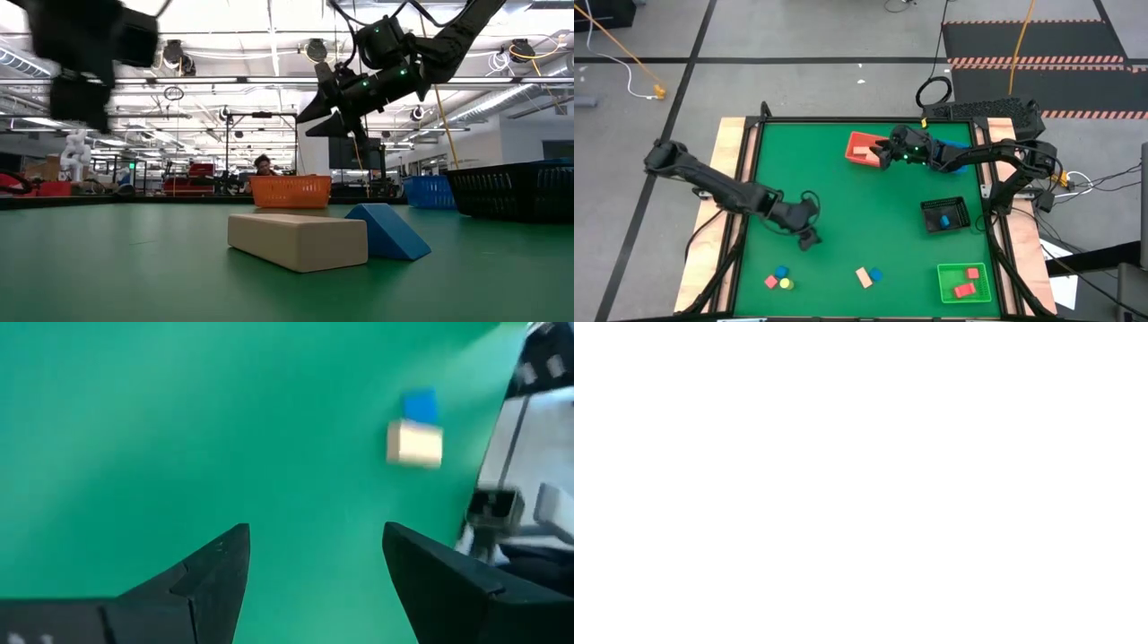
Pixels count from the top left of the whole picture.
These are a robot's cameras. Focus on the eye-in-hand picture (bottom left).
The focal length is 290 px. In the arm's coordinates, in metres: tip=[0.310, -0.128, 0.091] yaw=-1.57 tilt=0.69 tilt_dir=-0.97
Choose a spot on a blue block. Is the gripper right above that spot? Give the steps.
Blue block: pixel (419, 404)
Spot straight below the gripper: (221, 516)
Offset right in the image ≈ 0.189 m
Offset up in the image ≈ 0.099 m
Image right, in the arm's axes = (cos(yaw), sin(yaw)) = (cos(-1.57), sin(-1.57)) = (0.001, -1.000)
Image up, in the arm's axes = (-sin(yaw), cos(yaw)) = (1.000, 0.001)
Move = offset right · image right + offset up · image up = 0.189 · (0.001, -1.000) + 0.099 · (1.000, 0.001) = (0.099, -0.189) m
Goal = tip + move = (0.310, -0.128) + (0.099, -0.189) = (0.409, -0.317) m
Distance to move = √(0.099² + (-0.189)²) = 0.213 m
Lined up (within 0.02 m)? 0.213 ≥ 0.02, so no
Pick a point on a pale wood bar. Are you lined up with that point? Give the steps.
Pale wood bar: pixel (415, 445)
Spot straight below the gripper: (221, 516)
Offset right in the image ≈ 0.172 m
Offset up in the image ≈ 0.058 m
Image right, in the arm's axes = (cos(yaw), sin(yaw)) = (cos(-1.57), sin(-1.57)) = (0.001, -1.000)
Image up, in the arm's axes = (-sin(yaw), cos(yaw)) = (1.000, 0.001)
Move = offset right · image right + offset up · image up = 0.172 · (0.001, -1.000) + 0.058 · (1.000, 0.001) = (0.058, -0.172) m
Goal = tip + move = (0.310, -0.128) + (0.058, -0.172) = (0.368, -0.300) m
Distance to move = √(0.058² + (-0.172)²) = 0.182 m
Lined up (within 0.02 m)? 0.182 ≥ 0.02, so no
